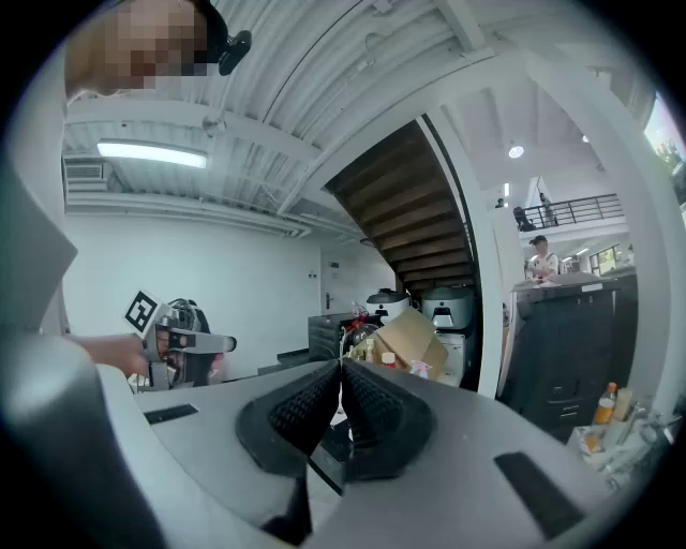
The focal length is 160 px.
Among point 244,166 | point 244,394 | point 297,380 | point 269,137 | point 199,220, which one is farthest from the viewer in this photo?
point 199,220

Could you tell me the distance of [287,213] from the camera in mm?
2285

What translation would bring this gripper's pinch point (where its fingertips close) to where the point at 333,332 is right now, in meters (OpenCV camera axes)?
(-0.076, 0.424, 1.197)

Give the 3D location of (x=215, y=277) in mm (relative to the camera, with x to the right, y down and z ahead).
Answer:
(-1925, 18, 2063)

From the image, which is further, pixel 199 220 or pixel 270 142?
pixel 199 220

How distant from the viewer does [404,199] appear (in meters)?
1.721

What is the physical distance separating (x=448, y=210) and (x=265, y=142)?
202.1 cm

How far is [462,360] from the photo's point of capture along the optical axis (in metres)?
0.970

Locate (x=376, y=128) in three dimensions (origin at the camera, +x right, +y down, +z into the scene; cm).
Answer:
(27.5, -123.2, 105.2)

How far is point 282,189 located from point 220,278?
160.7cm

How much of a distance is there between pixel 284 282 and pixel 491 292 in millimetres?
2782

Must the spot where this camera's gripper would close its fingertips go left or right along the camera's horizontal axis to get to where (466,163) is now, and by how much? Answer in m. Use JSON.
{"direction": "right", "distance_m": 0.717}

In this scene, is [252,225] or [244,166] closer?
[244,166]

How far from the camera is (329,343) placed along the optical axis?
1.338 meters

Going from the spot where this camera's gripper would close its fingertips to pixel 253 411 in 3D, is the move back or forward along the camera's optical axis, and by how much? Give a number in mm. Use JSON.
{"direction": "back", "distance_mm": 63}

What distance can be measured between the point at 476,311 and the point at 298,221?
2832 mm

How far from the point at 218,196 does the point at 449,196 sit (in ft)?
10.016

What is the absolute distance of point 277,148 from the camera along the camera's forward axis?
1276 mm

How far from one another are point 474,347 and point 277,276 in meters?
2.916

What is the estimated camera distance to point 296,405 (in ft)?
0.200

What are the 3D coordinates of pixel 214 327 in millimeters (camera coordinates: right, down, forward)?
(-1905, 764, 1956)

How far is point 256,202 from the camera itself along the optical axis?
2.309 m

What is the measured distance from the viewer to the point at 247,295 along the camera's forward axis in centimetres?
233.5

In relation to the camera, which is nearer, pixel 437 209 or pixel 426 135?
pixel 426 135

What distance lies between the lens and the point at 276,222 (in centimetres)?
238.9

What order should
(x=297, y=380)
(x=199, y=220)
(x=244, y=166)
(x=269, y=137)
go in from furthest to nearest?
(x=199, y=220) > (x=244, y=166) > (x=269, y=137) > (x=297, y=380)

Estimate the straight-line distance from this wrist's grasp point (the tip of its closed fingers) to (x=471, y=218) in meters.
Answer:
0.968
